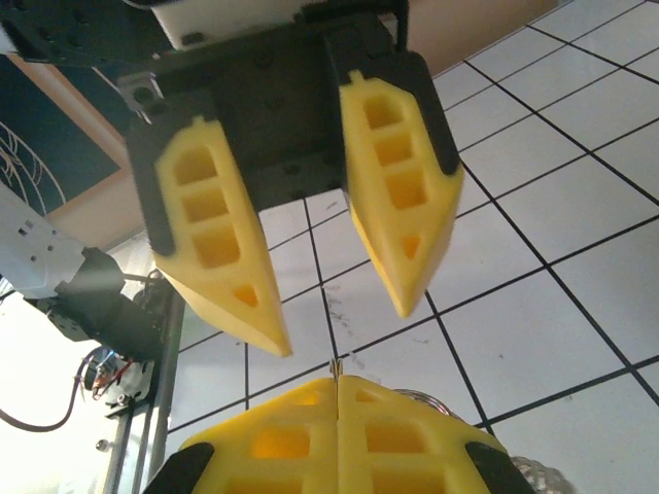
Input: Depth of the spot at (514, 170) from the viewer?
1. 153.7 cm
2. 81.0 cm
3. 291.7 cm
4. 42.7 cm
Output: 4
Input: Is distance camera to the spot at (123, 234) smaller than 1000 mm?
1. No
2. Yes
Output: 2
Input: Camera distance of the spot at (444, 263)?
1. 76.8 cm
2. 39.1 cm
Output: 2
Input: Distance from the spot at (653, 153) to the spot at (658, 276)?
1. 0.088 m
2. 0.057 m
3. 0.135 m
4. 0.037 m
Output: 3
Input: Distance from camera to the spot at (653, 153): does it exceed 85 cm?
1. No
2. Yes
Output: 1
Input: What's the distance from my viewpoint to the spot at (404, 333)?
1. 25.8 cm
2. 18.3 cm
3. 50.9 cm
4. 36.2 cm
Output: 4
